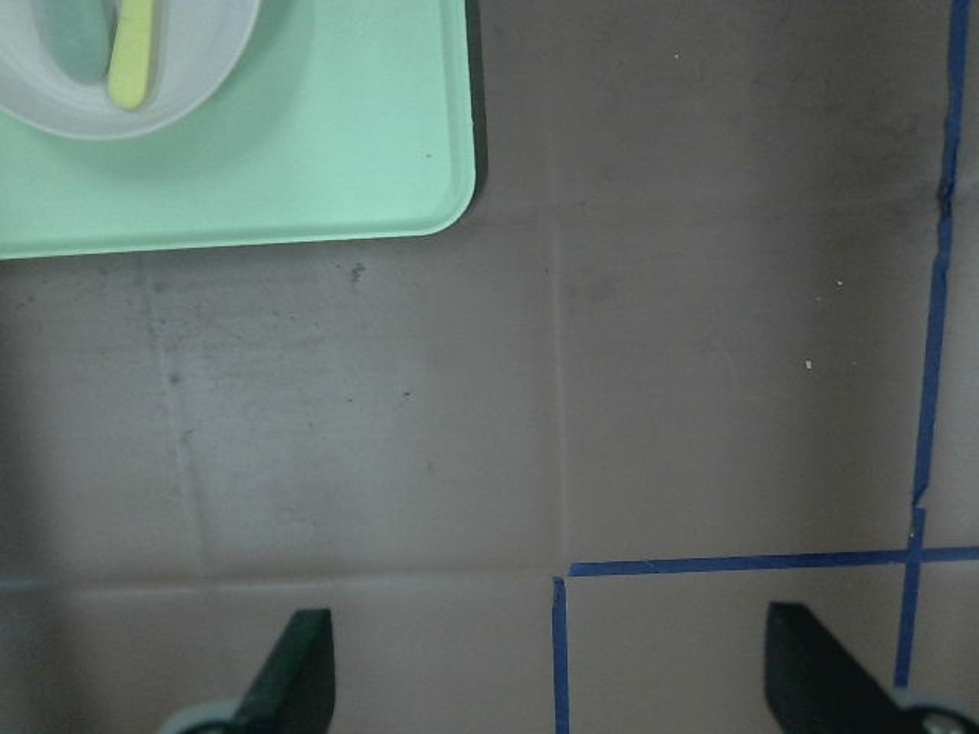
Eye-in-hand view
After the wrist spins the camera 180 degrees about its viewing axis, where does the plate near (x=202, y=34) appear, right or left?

right

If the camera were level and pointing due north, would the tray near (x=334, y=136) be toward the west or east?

west

